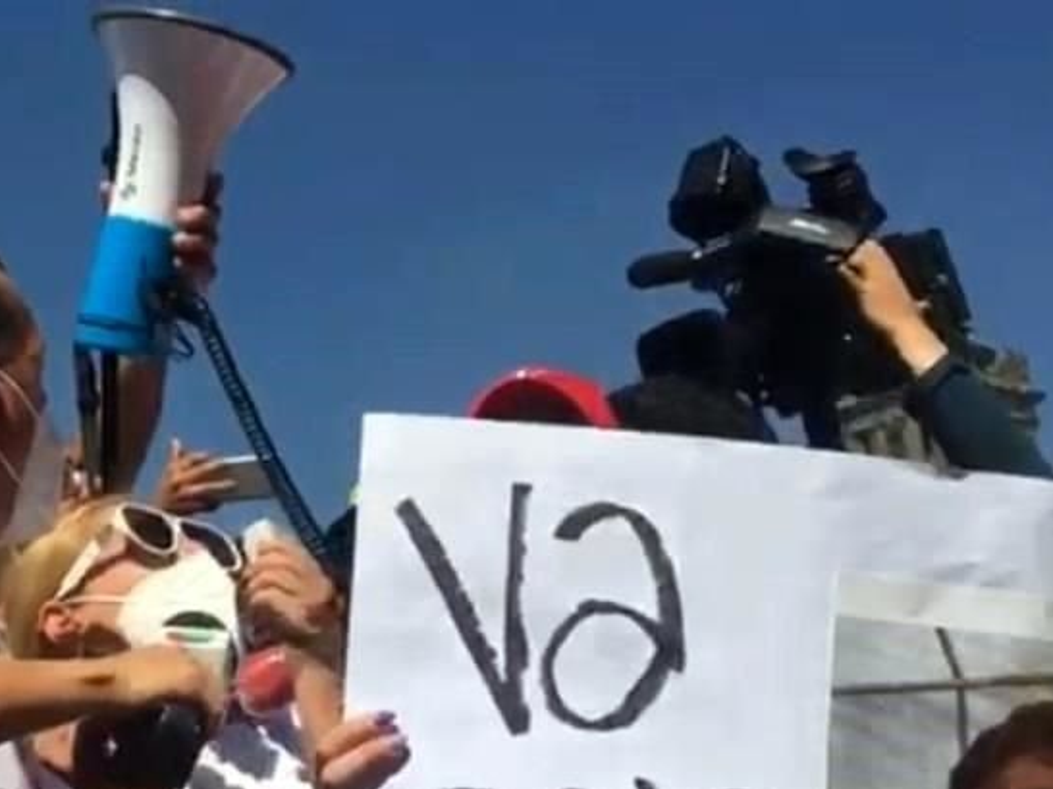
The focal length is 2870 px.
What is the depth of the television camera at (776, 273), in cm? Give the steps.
Edge pixels: (680, 169), (904, 377)
Physical size ~ 28.3 cm
Size in the image = sqrt((904 - 680)**2 + (377 - 169)**2) = 306 px
Distance = focal length * physical size / size in the image = 2870 * 28.3 / 306 = 265.4 cm
